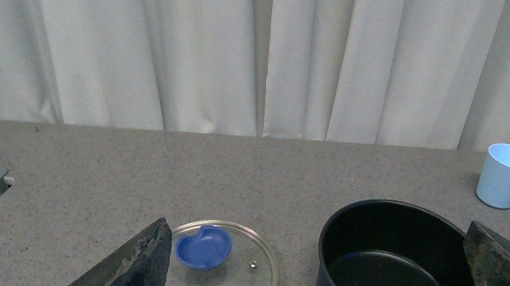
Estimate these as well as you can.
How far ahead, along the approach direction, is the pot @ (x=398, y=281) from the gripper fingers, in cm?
21.6 cm forward.

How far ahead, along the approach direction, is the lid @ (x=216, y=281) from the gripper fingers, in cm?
21.1 cm forward.

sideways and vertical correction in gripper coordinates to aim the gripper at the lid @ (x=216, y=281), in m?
It's 0.086 m to the left and 0.254 m down.

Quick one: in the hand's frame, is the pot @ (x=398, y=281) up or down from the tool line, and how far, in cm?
Move the gripper 26.1 cm down.

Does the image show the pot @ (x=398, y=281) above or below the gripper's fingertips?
In the image, the pot @ (x=398, y=281) is below the gripper's fingertips.

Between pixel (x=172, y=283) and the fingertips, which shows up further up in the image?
The fingertips are further up in the image.

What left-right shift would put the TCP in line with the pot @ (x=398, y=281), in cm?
Should be 12.8 cm to the right.

